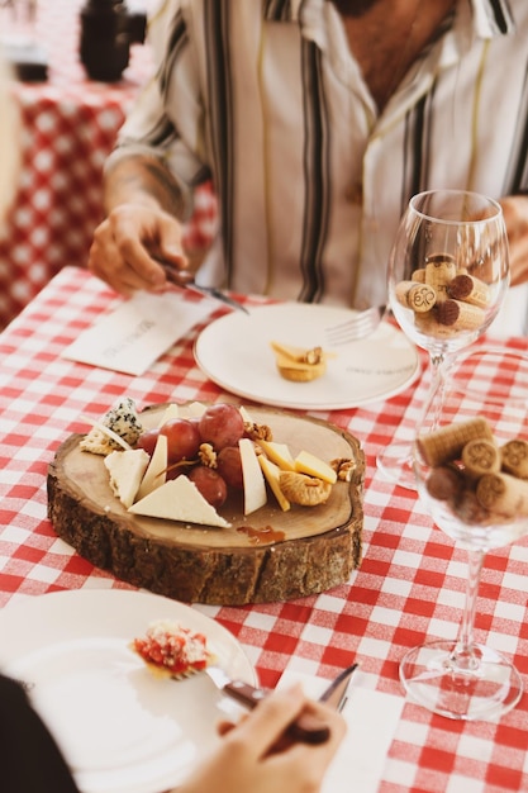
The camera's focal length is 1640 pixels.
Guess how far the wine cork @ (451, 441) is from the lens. 96cm
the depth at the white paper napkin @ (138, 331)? 144cm
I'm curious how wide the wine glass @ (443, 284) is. 8cm
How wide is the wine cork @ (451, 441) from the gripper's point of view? 2cm
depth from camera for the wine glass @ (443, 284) 118cm
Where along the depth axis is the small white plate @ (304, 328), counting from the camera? 147cm
